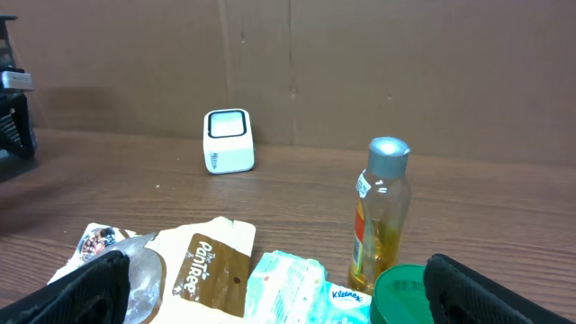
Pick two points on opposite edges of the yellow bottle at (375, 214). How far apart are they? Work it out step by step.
True size: about 4.0 cm
Edge pixels: (356, 213), (405, 217)
Apparent size = sqrt((405 - 356)^2 + (217 - 213)^2) = 49 px
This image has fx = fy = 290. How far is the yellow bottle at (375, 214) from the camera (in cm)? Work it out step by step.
Distance = focal length * true size / apparent size = 290 * 4.0 / 49 = 23.7 cm
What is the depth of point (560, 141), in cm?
51.1
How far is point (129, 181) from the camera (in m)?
0.53
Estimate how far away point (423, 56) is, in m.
0.51
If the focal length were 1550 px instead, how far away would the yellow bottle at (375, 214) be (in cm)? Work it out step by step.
Distance = focal length * true size / apparent size = 1550 * 4.0 / 49 = 126.5 cm
